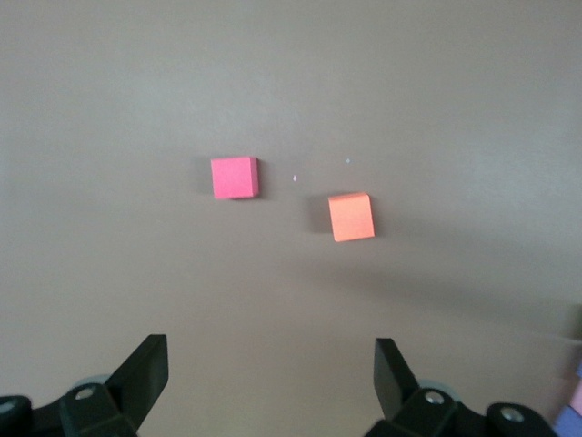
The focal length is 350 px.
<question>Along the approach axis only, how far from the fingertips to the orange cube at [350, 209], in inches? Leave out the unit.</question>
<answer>14</answer>
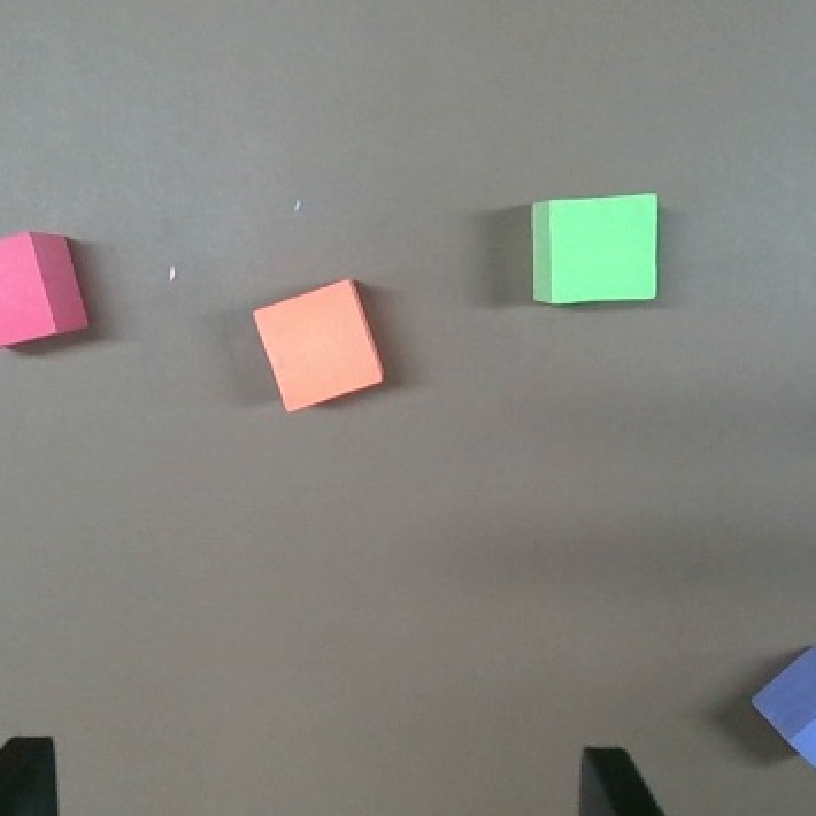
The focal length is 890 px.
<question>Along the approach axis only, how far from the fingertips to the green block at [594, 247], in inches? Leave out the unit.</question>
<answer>14</answer>
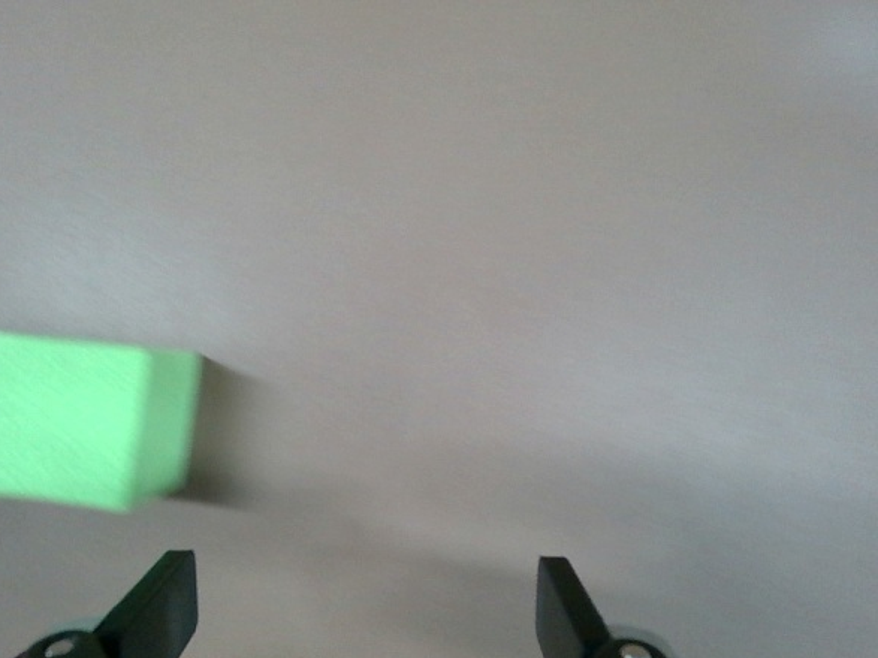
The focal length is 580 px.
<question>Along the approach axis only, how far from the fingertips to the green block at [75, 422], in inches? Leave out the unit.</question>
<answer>2</answer>
